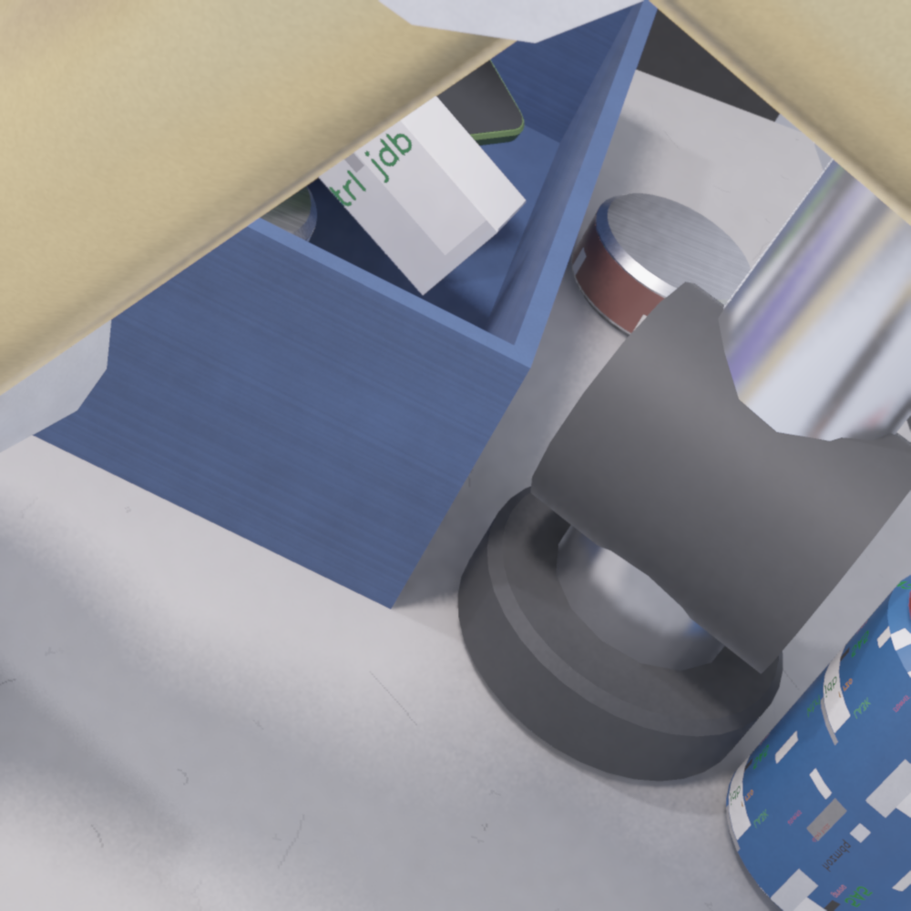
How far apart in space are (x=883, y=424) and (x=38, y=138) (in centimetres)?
31.6

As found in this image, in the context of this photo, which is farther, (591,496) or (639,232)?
(639,232)

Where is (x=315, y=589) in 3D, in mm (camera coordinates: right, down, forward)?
(-49, 47, 581)

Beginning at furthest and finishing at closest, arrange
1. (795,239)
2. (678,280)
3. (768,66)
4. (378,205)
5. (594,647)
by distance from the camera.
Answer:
(678,280), (378,205), (594,647), (795,239), (768,66)

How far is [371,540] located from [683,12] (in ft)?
1.12

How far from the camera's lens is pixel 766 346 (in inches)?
20.30

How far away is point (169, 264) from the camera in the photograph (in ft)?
1.03

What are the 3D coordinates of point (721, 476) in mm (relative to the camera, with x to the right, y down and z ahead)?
(83, 7, 513)

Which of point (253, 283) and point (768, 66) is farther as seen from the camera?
point (253, 283)

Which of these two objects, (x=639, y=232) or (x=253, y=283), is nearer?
(x=253, y=283)

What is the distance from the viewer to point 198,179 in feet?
0.93

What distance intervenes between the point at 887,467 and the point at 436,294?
0.27 metres

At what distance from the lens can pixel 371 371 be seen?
530 mm

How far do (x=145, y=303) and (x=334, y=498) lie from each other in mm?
92

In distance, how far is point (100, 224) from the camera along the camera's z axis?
29.8 cm

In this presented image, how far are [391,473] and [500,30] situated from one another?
0.34 meters

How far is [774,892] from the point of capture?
1.817ft

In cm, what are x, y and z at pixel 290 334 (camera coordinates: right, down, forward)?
(-5.3, -3.9, 52.8)

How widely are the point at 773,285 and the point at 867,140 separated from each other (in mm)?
258

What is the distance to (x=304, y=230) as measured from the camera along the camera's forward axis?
2.192ft

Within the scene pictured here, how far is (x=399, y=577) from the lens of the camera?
57.9cm

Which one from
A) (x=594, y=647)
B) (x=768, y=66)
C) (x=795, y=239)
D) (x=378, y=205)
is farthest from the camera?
(x=378, y=205)

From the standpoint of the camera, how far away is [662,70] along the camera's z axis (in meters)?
1.08
